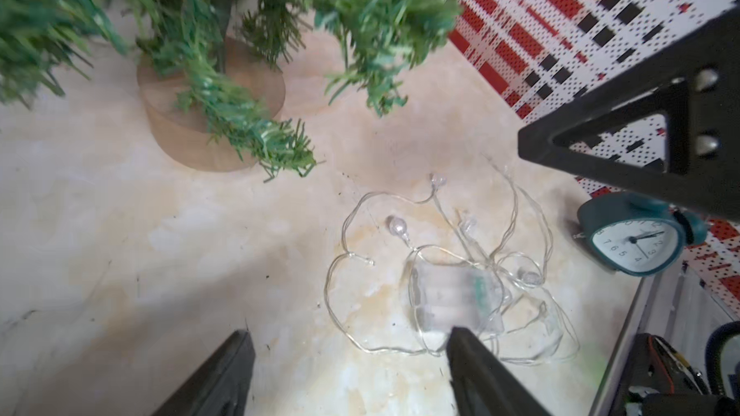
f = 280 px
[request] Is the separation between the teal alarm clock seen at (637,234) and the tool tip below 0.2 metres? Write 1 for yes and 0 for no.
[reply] 0
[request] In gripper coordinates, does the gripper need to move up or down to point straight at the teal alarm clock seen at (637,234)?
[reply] down
